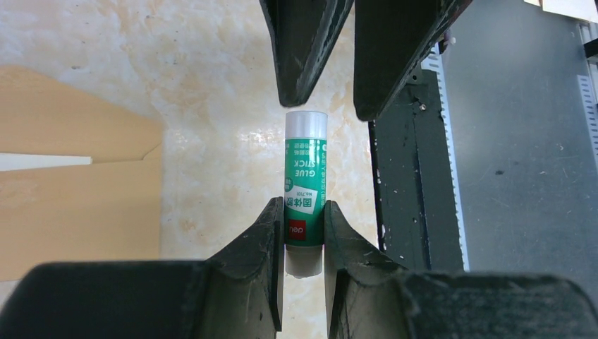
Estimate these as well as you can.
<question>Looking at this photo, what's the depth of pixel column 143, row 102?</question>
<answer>Around 28.3 centimetres.</answer>
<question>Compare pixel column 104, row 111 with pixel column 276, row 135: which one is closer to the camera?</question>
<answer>Pixel column 104, row 111, I think.</answer>
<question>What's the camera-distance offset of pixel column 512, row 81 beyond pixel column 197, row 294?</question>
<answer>Roughly 45.6 centimetres farther from the camera.</answer>
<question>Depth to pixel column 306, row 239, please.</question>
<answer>About 13.3 centimetres from the camera.</answer>
